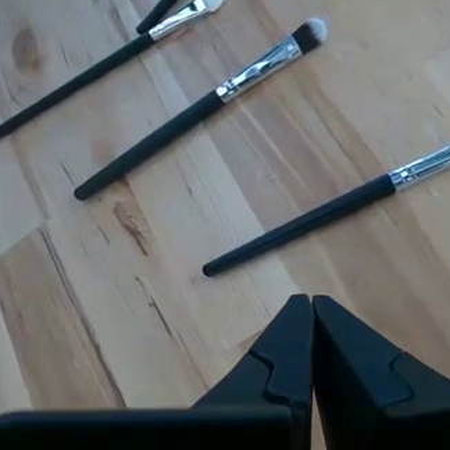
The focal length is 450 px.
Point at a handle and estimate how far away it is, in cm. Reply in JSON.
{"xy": [346, 204], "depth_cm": 17.3}
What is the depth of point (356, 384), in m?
0.068
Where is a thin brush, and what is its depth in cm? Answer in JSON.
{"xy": [204, 6], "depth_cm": 21.5}
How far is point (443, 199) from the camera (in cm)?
16.6
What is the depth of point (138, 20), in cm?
22.7
